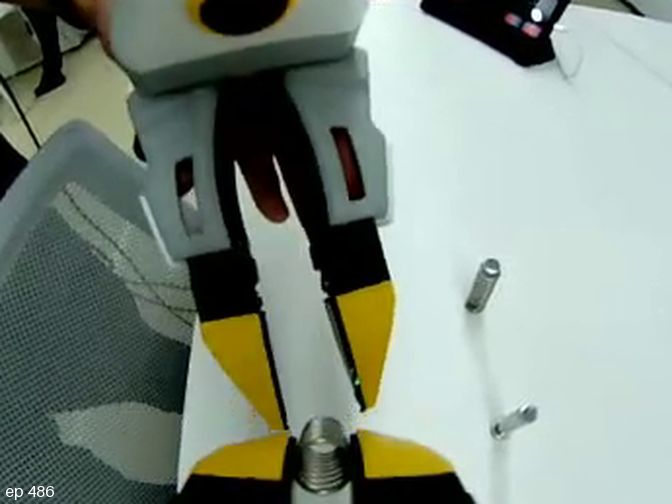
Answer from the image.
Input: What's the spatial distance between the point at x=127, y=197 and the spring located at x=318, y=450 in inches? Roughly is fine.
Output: 11
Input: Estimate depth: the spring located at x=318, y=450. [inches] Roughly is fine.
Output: 4
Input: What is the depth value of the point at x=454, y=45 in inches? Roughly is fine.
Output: 20
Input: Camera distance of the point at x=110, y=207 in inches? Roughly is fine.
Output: 12
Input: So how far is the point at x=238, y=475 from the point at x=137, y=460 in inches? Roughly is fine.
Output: 11
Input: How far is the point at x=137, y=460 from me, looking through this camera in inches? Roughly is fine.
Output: 11
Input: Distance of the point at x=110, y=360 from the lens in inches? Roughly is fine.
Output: 11
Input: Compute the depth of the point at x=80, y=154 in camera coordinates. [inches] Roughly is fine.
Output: 10
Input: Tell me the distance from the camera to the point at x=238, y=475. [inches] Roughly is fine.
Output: 3
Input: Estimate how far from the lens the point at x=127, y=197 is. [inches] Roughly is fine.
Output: 12
